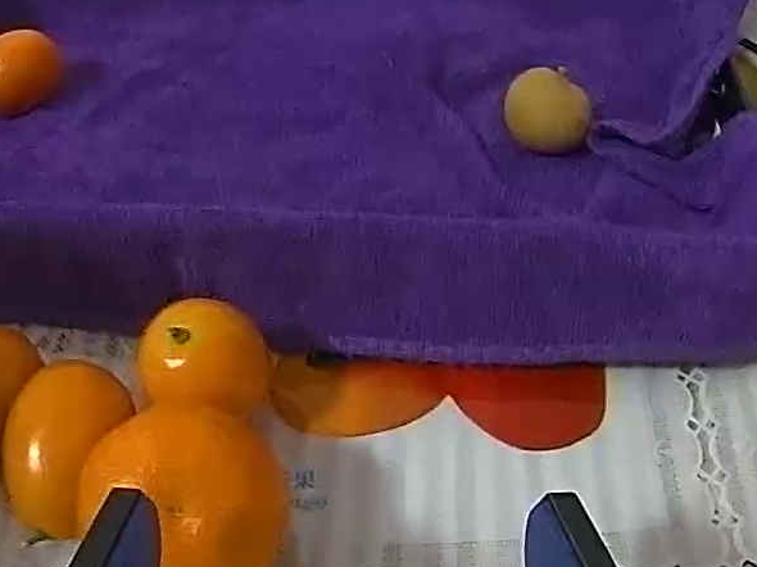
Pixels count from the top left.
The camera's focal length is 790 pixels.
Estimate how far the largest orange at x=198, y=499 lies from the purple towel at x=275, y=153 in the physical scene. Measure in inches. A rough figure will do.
6 inches
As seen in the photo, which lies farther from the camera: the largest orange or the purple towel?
the purple towel
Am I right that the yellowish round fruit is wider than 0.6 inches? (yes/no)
yes
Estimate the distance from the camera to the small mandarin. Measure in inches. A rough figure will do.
11 inches
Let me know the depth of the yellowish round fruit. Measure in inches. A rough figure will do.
9 inches
